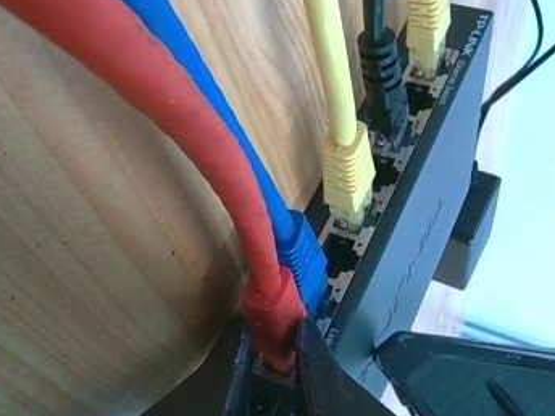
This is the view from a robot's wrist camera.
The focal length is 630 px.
Operator: what is distance of the point at [429, 328] to the camera
[cm] Reply in plain English.
Robot: Its depth is about 55.9 cm.
Operator: I'd like the distance from the camera to the point at [425, 355]. [cm] Reply in plain English.
Robot: The camera is 19.4 cm from the point at [425, 355].
Operator: Does the camera see the point at [75, 360] at a greater distance than the point at [441, 100]? Write 1 for yes and 0 for no.
Robot: 0
Operator: Say how far the point at [429, 328] is from the point at [75, 360]. [cm] Reply in plain English.
Robot: roughly 49.6 cm
Operator: Which is farther away in this picture, the point at [158, 7] or the point at [318, 149]? Reply in plain English.
Robot: The point at [318, 149] is further.
Operator: Find the distance between the point at [312, 126] and the camera. [cm] Reply in plain English.
Robot: Maybe 16.5 cm.
Operator: how far away is the point at [441, 100] from the point at [158, 7]
[cm] Reply in plain English.
Robot: 12.7 cm or so.
